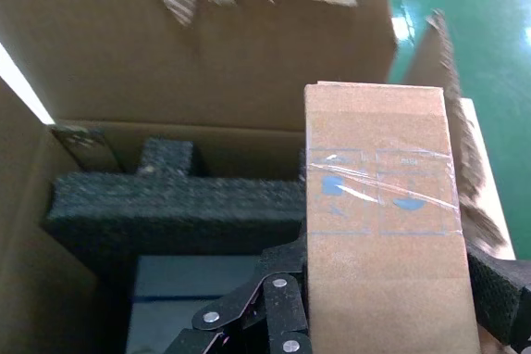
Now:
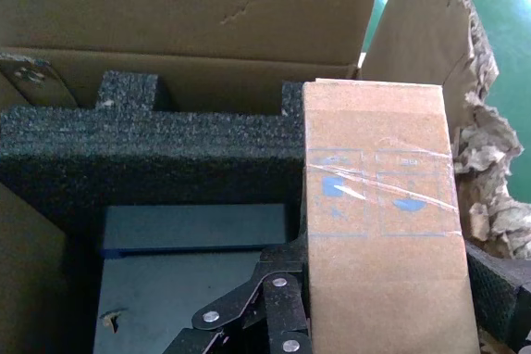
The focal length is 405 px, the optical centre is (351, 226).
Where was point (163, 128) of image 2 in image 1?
[195, 192]
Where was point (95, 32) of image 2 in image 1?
[142, 108]
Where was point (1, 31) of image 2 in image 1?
[62, 106]
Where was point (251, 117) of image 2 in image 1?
[272, 182]
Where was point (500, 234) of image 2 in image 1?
hidden
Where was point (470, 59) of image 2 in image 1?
[464, 166]
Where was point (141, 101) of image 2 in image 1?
[177, 167]
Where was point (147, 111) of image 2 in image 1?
[182, 176]
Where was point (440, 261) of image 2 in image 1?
moved
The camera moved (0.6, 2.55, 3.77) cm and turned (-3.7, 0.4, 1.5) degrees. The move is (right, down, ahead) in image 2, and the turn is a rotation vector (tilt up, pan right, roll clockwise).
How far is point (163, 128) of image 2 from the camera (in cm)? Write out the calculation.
Match in image 1: (195, 192)
Lens distortion: small
Without the rotation = (195, 192) rotated by (3.7, -0.4, -1.5) degrees = (189, 170)
Disparity in y = 170 - 128 = 42 px
Pixels from centre = 170 - 226 = -56 px
Depth = (focal length × move down - pixels from centre × move ahead) / disparity = (405 × 2.55 - (-56) × 3.77) / 42 = (1032.75 - (-211.12)) / 42 = 1243.87 / 42 = 29.6 cm
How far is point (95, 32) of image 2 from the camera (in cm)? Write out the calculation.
Match in image 1: (142, 108)
Lens distortion: small
Without the rotation = (142, 108) rotated by (3.7, -0.4, -1.5) degrees = (131, 84)
Disparity in y = 84 - 32 = 52 px
Pixels from centre = 84 - 226 = -142 px
Depth = (focal length × move down - pixels from centre × move ahead) / disparity = (405 × 2.55 - (-142) × 3.77) / 52 = (1032.75 - (-535.34)) / 52 = 1568.09 / 52 = 30.2 cm
